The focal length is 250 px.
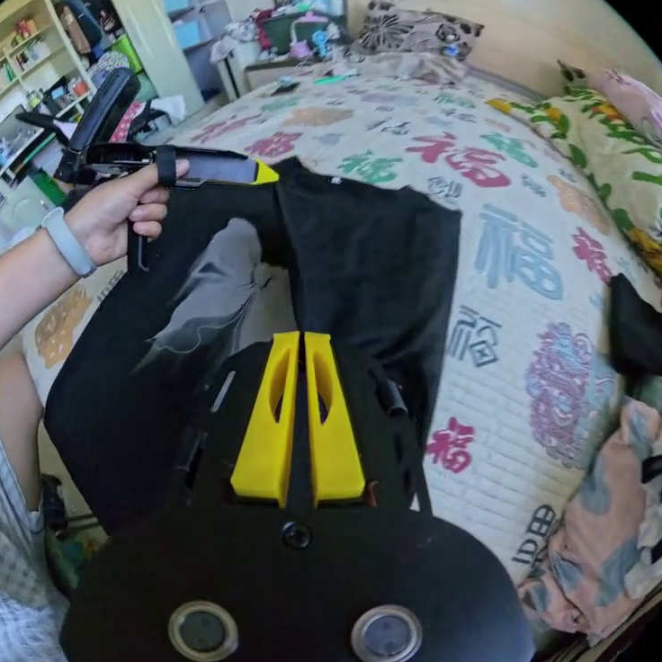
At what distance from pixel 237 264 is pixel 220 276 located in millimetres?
28

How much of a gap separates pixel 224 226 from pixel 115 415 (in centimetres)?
32.0

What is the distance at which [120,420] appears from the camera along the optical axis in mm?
234

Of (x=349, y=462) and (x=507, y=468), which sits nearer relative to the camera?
(x=349, y=462)

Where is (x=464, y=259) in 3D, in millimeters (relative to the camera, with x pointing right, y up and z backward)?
(177, 94, -303)

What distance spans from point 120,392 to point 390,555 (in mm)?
357

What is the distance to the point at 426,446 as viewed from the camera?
8.52 inches

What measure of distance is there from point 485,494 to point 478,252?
11.44 inches

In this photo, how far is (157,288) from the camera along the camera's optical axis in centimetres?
30.9

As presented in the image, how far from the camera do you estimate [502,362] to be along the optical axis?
0.24m

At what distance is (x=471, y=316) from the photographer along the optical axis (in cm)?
26.9

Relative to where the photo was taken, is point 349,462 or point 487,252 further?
point 487,252

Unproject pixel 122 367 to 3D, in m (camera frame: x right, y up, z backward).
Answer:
(-0.279, -0.047, -0.264)

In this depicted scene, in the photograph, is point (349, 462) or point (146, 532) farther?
point (349, 462)

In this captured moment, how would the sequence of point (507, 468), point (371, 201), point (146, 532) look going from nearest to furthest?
point (146, 532) → point (507, 468) → point (371, 201)

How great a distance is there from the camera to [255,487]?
0.06 metres

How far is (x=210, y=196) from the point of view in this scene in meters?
0.40

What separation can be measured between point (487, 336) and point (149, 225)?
0.38 m

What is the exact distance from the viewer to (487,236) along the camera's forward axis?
320 millimetres

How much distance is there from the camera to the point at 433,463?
0.686ft

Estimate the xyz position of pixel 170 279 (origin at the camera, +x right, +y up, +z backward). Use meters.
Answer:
(-0.232, 0.078, -0.316)

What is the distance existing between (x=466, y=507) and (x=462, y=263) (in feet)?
0.91

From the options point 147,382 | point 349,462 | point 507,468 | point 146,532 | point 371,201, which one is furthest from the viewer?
point 371,201
